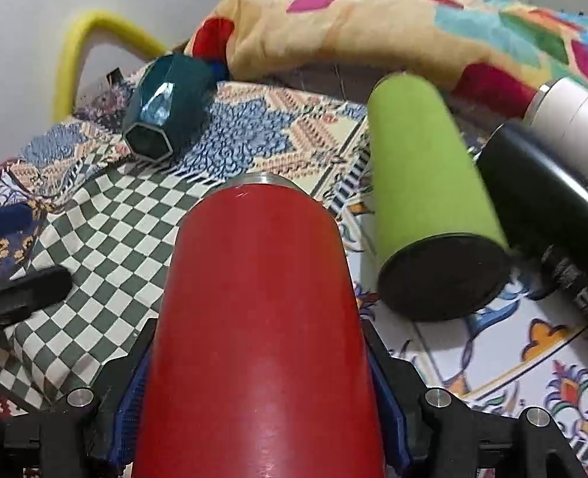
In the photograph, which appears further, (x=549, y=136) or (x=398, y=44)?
(x=398, y=44)

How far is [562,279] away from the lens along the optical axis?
162 mm

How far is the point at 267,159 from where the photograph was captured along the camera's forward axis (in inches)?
10.92

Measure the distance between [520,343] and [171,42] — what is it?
62.76 inches

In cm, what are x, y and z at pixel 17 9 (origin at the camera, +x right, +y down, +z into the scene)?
(-83.3, -72.8, 69.7)

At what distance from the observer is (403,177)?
0.551 ft

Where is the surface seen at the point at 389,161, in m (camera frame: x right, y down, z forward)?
(0.052, -0.041, 0.186)

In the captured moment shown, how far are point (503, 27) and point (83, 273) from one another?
0.64 metres

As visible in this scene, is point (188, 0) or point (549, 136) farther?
point (188, 0)

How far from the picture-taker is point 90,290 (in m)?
0.20

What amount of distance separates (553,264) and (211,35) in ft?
2.32

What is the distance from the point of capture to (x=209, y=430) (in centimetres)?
6.4

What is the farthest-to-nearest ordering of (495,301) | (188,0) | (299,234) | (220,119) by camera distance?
(188,0)
(220,119)
(495,301)
(299,234)

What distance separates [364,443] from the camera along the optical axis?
7.0 centimetres

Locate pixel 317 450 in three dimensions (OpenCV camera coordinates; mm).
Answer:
(6, 42, 63)

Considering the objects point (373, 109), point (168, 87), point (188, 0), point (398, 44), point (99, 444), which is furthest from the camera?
point (188, 0)

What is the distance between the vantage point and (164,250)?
0.22 metres

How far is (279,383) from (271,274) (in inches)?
1.21

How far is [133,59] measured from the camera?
1205mm

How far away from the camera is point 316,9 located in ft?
1.66

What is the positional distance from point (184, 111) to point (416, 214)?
211 mm

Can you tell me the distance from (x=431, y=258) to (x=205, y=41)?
68.9 cm

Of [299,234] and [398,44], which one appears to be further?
[398,44]
